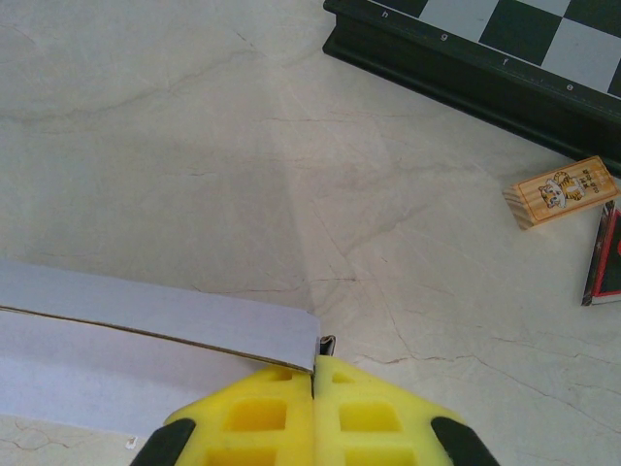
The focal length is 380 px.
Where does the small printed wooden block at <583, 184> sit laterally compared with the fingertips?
right 16.9 centimeters

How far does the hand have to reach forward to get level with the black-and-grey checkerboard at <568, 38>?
about 19.2 centimeters

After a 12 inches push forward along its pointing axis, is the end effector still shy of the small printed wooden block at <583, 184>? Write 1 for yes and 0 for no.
0

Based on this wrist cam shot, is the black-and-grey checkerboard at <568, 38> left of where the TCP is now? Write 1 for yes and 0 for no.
0

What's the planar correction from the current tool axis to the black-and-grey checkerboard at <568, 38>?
right 15.7 centimeters, then up 7.8 centimeters

